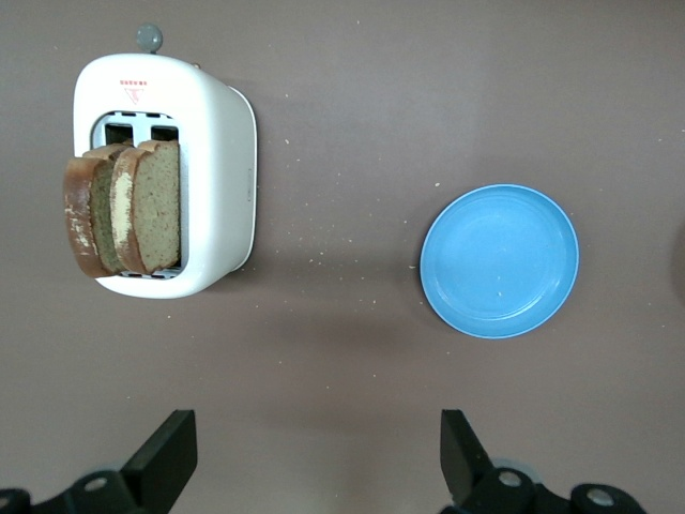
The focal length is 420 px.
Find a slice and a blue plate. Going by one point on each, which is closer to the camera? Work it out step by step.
Slice: at (89, 171), depth ~ 30.8 cm
Blue plate: at (500, 251), depth ~ 53.4 cm
Compare the depths: 30.8 < 53.4
Closer: slice
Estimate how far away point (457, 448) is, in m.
0.13
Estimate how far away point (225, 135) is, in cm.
39.7
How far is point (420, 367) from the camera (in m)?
0.58
